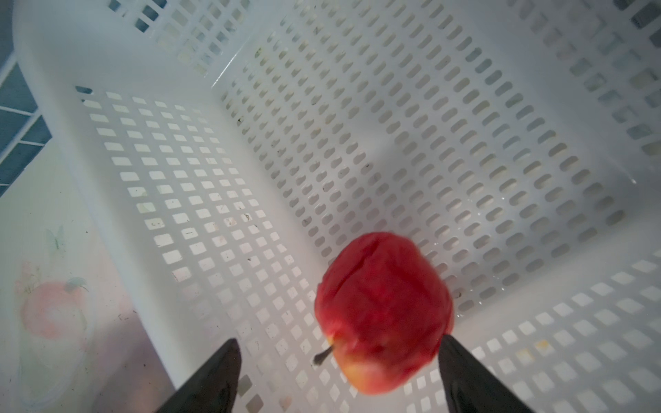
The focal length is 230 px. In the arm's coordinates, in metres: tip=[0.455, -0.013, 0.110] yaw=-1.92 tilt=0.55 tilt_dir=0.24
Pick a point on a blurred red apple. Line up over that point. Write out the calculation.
Blurred red apple: at (382, 310)
Spot straight below the gripper: (350, 314)
Offset right in the picture ≈ 0.016 m
Offset up in the picture ≈ 0.003 m
Picture right, in the arm's axes = (cos(yaw), sin(yaw)) = (cos(-1.92), sin(-1.92)) = (-0.342, -0.940)
Picture up, in the arm's axes = (-sin(yaw), cos(yaw)) = (0.940, -0.342)
Move = offset right × picture right + offset up × picture up = 0.016 × (-0.342, -0.940) + 0.003 × (0.940, -0.342) = (-0.003, -0.016) m
Goal = tip + move = (0.455, -0.013) + (-0.003, -0.016) = (0.452, -0.029) m
Distance to move = √((-0.003)² + (-0.016)²) = 0.016 m
Lined up before moving (within 0.02 m)? 0.016 < 0.02, so yes
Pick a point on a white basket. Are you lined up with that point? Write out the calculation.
White basket: at (393, 125)
Spot straight below the gripper: (350, 314)
Offset right in the picture ≈ 0.017 m
Offset up in the picture ≈ 0.109 m
Picture right, in the arm's axes = (cos(yaw), sin(yaw)) = (cos(-1.92), sin(-1.92)) = (-0.342, -0.940)
Picture up, in the arm's axes = (-sin(yaw), cos(yaw)) = (0.940, -0.342)
Move = offset right × picture right + offset up × picture up = 0.017 × (-0.342, -0.940) + 0.109 × (0.940, -0.342) = (0.097, -0.053) m
Goal = tip + move = (0.455, -0.013) + (0.097, -0.053) = (0.552, -0.066) m
Distance to move = √(0.097² + (-0.053)²) = 0.111 m
Lined up (within 0.02 m)? 0.111 ≥ 0.02, so no
